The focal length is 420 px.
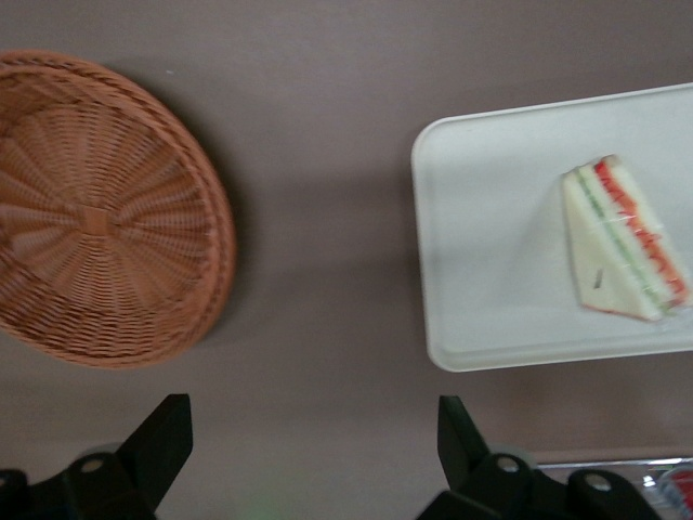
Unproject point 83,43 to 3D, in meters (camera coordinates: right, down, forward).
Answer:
(-0.234, -0.195, 0.368)

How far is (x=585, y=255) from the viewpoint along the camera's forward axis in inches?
15.16

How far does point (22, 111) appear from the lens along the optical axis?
1.225 feet

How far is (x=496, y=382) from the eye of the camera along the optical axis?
475mm

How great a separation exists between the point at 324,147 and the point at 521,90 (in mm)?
180

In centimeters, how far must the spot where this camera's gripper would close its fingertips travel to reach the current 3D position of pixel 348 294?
28.2

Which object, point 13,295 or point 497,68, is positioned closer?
point 497,68

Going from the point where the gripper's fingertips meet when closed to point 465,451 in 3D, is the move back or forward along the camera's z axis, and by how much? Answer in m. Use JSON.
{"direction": "back", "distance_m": 0.051}

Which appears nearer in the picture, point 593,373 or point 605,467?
point 593,373

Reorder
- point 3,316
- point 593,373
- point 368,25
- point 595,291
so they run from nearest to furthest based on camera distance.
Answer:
point 368,25, point 595,291, point 3,316, point 593,373

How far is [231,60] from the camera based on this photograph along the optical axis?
36.7 centimetres

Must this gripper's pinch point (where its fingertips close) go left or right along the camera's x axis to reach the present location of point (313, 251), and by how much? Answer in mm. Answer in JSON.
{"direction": "left", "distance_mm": 25}

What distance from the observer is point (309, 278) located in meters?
0.44

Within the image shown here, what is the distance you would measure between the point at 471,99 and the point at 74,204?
15.25 inches

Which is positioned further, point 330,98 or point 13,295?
point 13,295

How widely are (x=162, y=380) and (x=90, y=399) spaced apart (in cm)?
10.3

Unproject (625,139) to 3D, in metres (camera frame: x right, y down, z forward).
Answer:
(0.246, -0.113, 0.372)

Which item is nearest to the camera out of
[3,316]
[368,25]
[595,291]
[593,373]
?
[368,25]

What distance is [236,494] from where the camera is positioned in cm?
56.1

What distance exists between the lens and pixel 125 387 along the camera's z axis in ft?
1.66

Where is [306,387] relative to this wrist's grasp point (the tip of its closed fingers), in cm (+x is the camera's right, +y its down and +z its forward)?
(-3.8, 9.0, 32.8)

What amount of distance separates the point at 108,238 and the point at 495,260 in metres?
0.39

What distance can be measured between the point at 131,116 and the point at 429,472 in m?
0.52

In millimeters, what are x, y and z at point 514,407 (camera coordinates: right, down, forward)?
(192, 165, 486)

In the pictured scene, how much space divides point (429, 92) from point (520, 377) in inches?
12.61

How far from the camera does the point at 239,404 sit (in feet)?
1.66

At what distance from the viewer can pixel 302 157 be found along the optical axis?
1.294ft
